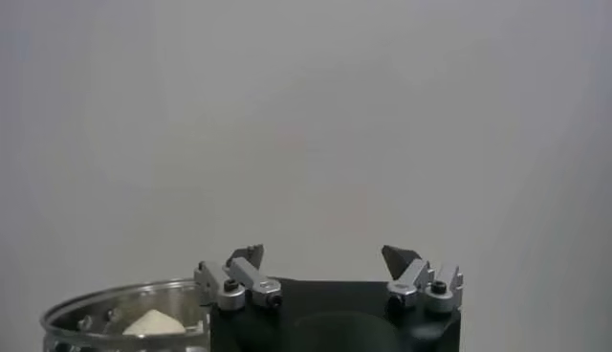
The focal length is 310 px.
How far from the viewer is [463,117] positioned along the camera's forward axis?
0.596 m

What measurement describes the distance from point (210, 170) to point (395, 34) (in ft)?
1.525

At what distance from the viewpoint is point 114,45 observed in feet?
2.148

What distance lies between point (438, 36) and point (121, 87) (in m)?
0.657

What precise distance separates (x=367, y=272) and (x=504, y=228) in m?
0.266

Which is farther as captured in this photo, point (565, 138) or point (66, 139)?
point (66, 139)

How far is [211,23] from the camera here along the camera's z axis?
2.073 feet

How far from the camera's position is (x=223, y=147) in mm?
666

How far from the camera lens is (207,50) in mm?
637

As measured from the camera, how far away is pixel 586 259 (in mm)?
559

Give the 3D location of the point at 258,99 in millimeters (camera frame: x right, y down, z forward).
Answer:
(-104, -157, 638)

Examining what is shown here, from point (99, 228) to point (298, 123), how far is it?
513 millimetres

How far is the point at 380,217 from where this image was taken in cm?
61.4

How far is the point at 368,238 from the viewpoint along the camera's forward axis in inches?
24.13

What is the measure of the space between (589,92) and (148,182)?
89.5 centimetres

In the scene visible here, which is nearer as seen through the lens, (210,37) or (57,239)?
(210,37)

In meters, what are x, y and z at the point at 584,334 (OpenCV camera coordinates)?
(0.496, 0.283, 0.562)

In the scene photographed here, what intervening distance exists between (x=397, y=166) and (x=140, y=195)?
21.92 inches

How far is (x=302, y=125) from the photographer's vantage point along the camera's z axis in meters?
0.640

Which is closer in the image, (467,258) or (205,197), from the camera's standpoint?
(467,258)

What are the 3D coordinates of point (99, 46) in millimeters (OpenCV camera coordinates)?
(-445, -277, 658)
